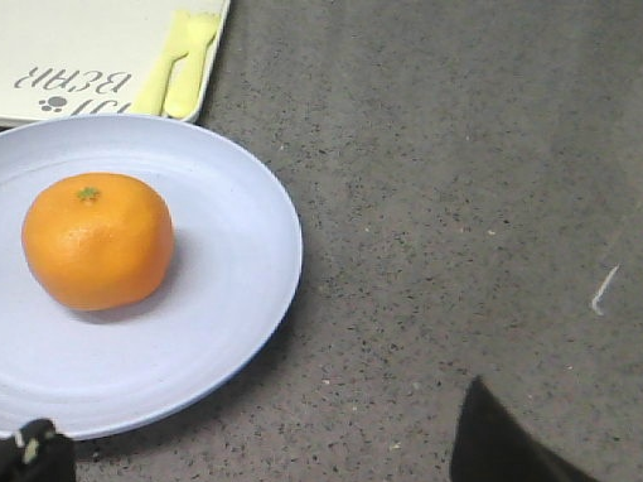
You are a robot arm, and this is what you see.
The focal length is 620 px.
Query: I'd like to know the width of the orange. I need it in cm.
Result: About 7.4cm.
Query: the depth at the orange? I need it in cm.
Result: About 30.3cm.
